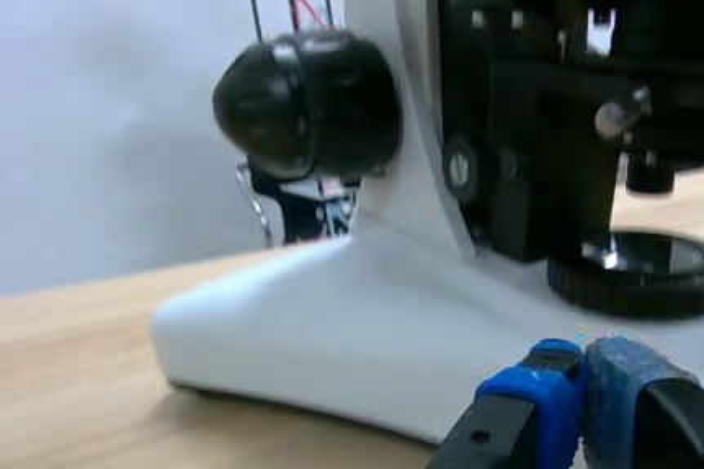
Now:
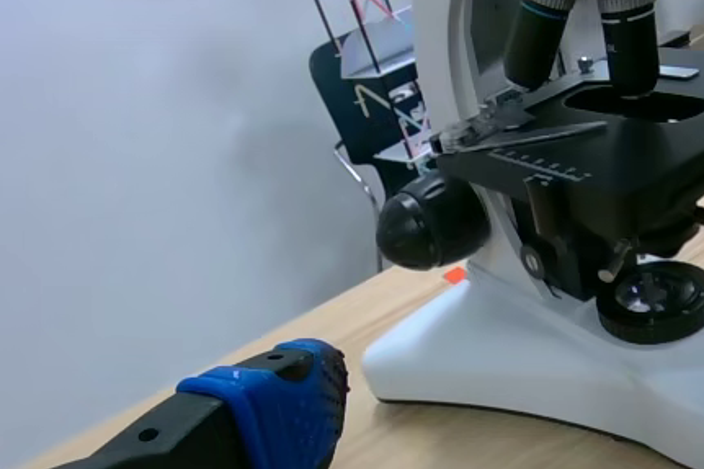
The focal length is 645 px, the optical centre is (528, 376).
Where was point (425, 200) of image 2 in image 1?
[308, 53]
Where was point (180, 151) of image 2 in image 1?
[46, 122]
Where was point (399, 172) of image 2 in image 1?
[304, 210]
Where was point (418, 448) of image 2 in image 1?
[209, 462]
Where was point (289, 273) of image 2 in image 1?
hidden
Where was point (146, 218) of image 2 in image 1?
out of view
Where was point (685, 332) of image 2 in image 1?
[686, 312]
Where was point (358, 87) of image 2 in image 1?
hidden
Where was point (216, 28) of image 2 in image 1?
[132, 7]
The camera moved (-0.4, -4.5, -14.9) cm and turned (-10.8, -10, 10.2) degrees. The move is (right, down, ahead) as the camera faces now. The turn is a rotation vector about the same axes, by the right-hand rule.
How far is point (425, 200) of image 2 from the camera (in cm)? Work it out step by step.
Match in image 1: (308, 53)
Lens distortion: small
Corrected for the turn = (308, 53) rotated by (10.8, 10, -10.2) degrees = (343, -54)
Shift in y = -54 − 200 = -254 px
Pixels from centre = -54 − 376 = -430 px
Depth = (focal length × move down − pixels from centre × move ahead) ÷ shift = (645 × (-4.5) − (-430) × (-14.9)) ÷ (-254) = (-2902.5 − 6407) ÷ (-254) = -9309.5 ÷ (-254) = 36.7 cm
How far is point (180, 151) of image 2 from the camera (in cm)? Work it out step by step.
Match in image 1: (46, 122)
Lens distortion: too large to triangulate
Depth ≈ 117.9 cm
